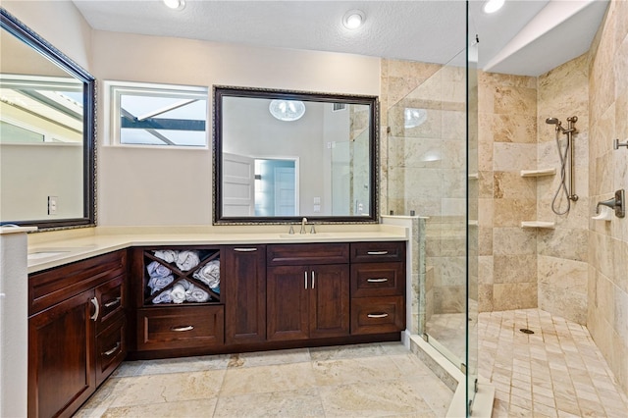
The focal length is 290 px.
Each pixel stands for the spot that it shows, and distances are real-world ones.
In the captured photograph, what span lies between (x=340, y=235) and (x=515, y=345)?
165 cm

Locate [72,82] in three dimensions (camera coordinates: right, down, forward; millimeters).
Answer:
(-1829, -953, 2197)

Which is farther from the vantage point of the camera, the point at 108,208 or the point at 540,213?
the point at 540,213

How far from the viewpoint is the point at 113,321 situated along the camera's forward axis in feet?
6.08

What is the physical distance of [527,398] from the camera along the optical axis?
1671 millimetres

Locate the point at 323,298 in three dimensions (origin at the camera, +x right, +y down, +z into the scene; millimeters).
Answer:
(73, 705, 2281)

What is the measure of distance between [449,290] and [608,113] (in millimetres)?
1759

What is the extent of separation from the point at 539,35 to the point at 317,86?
191cm

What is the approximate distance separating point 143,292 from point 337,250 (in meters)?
1.45

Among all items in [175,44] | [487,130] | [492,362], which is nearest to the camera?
[492,362]

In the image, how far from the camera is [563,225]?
2.92m

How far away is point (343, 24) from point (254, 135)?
1.19 meters

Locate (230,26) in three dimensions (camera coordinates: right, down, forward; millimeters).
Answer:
(-692, -1509, 2396)

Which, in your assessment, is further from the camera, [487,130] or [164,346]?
[487,130]

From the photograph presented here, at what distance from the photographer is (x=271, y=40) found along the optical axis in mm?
2590

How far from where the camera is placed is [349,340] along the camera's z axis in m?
2.38

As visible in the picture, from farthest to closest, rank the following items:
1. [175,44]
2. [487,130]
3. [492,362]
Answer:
[487,130], [175,44], [492,362]

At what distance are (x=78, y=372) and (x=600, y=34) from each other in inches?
167

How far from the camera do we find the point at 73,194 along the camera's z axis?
220cm

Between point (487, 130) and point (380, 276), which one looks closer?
point (380, 276)

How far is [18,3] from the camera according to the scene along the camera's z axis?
1698 mm

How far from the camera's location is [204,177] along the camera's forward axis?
259cm

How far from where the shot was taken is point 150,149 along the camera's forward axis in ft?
8.25
